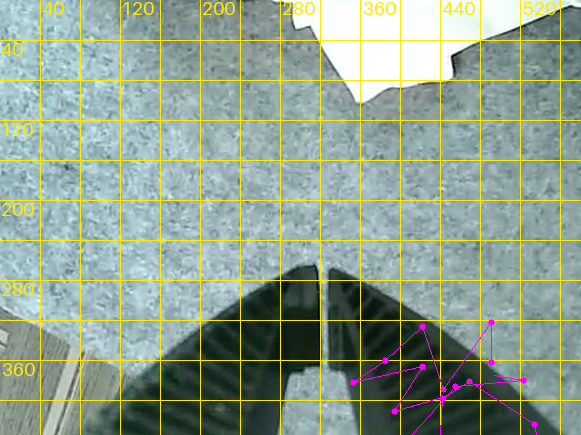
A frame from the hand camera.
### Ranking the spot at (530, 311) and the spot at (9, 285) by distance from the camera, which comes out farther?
The spot at (9, 285)

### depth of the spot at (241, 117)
~267 millimetres

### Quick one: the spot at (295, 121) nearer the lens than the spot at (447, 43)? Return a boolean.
False

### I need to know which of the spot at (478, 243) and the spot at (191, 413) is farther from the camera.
The spot at (478, 243)

